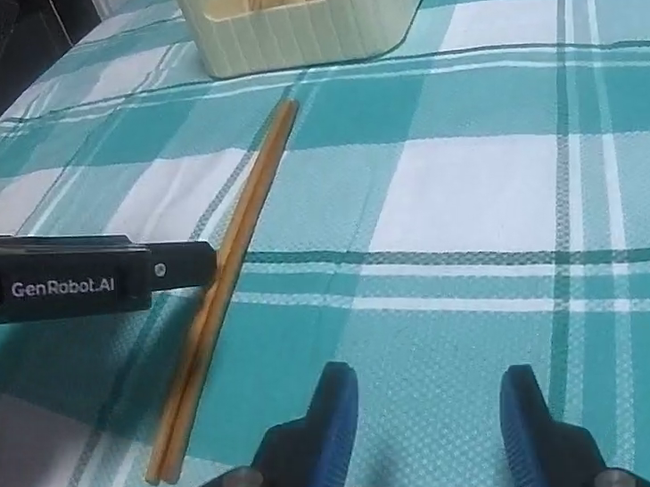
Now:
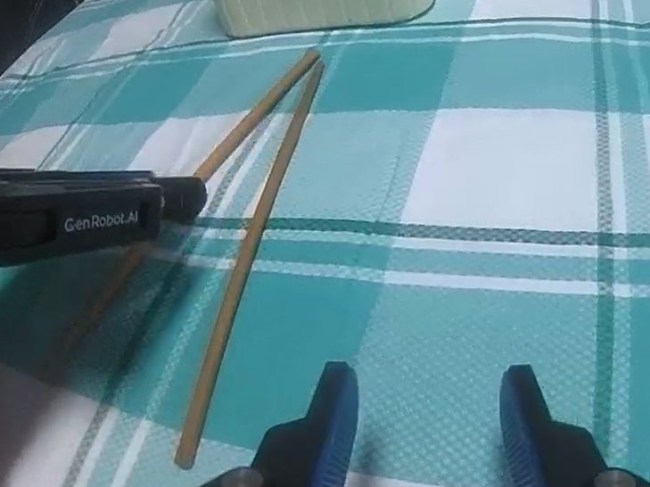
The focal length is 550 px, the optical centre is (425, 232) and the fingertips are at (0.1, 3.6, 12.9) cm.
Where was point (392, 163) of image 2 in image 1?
[363, 194]
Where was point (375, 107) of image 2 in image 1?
[348, 141]
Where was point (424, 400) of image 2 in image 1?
[395, 418]
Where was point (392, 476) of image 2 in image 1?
out of view
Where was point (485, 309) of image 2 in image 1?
[447, 330]
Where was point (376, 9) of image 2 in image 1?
[349, 46]
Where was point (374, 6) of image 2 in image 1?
[346, 43]
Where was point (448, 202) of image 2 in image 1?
[416, 229]
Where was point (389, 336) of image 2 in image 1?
[358, 358]
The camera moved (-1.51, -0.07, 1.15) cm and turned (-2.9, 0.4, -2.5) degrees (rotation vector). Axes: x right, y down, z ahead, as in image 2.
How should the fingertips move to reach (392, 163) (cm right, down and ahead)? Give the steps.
Same point in image 1: (363, 194)
Lens distortion: small
With the camera's turn undone = (363, 194) rotated by (2.9, -0.4, 2.5) degrees = (361, 163)
Parallax in x = 361 − 392 = -31 px
Pixels from centre = 361 − 425 = -64 px
Depth = (focal length × move right − pixels from centre × move ahead) ÷ parallax = (550 × (-1.51) − (-64) × 1.15) ÷ (-31) = (-830.5 − (-73.6)) ÷ (-31) = -756.9 ÷ (-31) = 24.4 cm
Right of the camera = (x − centre x) × depth ÷ focal length = (392 − 425) × 24.4 ÷ 550 = -1.5 cm
Down from the camera = (y − centre y) × depth ÷ focal length = (163 − 232) × 24.4 ÷ 550 = -3.1 cm
Offset = (right, down, depth) − fingertips = (-1.5, -3.1, 24.4) − (0.1, 3.6, 12.9) = (-1.6, -6.7, 11.5) cm
Between the fingers? no
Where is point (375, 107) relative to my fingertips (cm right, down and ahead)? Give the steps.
Same point in image 1: (348, 141)
Lens distortion: small
With the camera's turn undone = (348, 141) rotated by (2.9, -0.4, 2.5) degrees = (348, 109)
Parallax in x = 348 − 375 = -27 px
Pixels from centre = 348 − 425 = -77 px
Depth = (focal length × move right − pixels from centre × move ahead) ÷ parallax = (550 × (-1.51) − (-77) × 1.15) ÷ (-27) = (-830.5 − (-88.55)) ÷ (-27) = -741.95 ÷ (-27) = 27.5 cm
Right of the camera ≈ -2.5 cm
Down from the camera ≈ -6.4 cm
Offset = (right, down, depth) − fingertips = (-2.5, -6.4, 27.5) − (0.1, 3.6, 12.9) = (-2.6, -10.0, 14.6) cm
Between the fingers? no
